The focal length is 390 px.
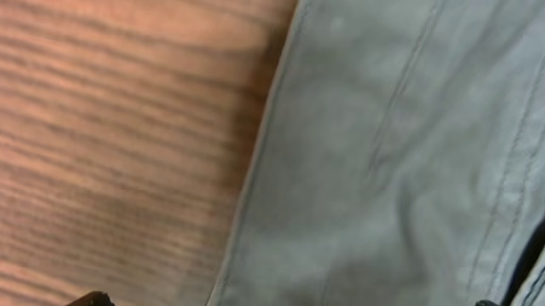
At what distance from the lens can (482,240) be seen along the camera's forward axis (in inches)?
5.97

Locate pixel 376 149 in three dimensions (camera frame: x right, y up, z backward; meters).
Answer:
(0.041, 0.001, -0.154)

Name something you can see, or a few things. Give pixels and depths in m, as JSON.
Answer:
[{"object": "slit pocket", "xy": [543, 230], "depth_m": 0.150}]

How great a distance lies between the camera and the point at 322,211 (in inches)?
6.14

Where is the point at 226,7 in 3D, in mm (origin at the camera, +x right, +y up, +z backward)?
(-18, 57, -158)

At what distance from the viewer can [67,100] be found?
0.16m

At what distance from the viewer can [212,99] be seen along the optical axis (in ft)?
0.52

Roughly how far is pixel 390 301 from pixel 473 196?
2.12 inches

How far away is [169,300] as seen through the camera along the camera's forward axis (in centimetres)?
16.0

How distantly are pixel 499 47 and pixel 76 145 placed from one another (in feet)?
0.57

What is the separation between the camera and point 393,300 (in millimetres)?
154

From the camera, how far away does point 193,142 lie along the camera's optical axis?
0.16m

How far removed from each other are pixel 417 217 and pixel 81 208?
0.14 metres

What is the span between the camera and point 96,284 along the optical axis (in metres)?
0.16

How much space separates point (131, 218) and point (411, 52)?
0.426ft
